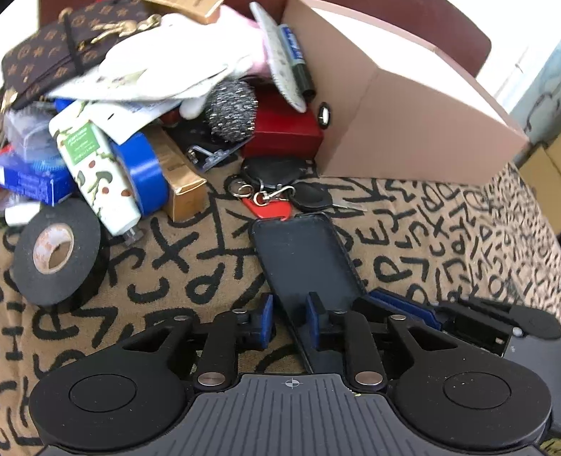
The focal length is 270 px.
[request] Would the open tan box at <405, 112> be more than 13 inches from the camera in this shot?
[reply] No
[request] Would the tabletop at <440, 252> be more than 18 inches from the camera in this shot?
[reply] No
[request] Would the surface at <108, 393> be more than 1 inch from the camera in this shot?
[reply] Yes
[request] Would the surface at <429, 93> be more than 4 inches from the camera in this shot?
[reply] Yes
[request] Would the surface at <452, 242> be more than 4 inches from the camera in this shot?
[reply] Yes
